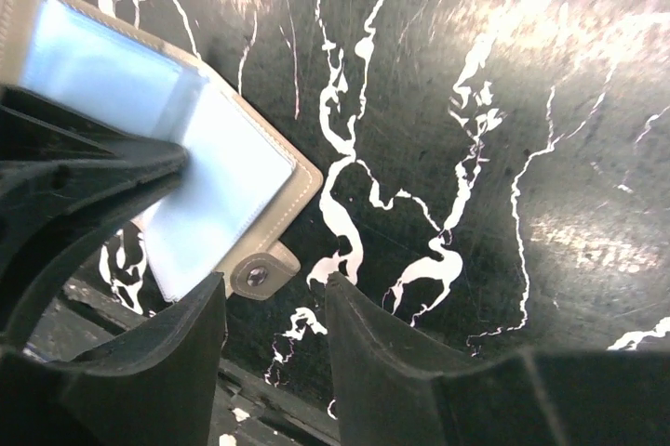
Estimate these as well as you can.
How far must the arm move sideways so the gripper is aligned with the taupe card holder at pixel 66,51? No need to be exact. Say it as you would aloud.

left eighty-four millimetres

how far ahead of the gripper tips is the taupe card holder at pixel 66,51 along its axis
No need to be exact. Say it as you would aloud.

seventy-nine millimetres

